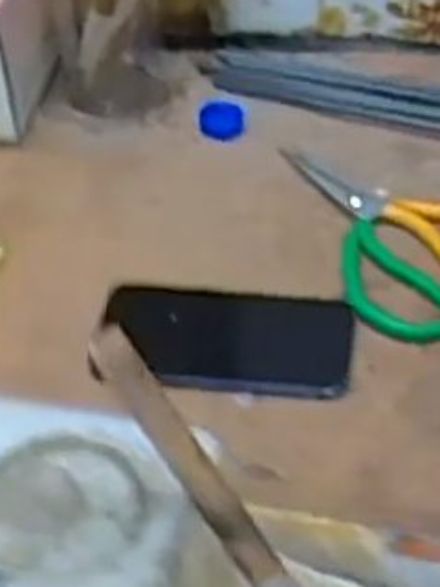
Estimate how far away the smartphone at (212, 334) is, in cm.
65.3
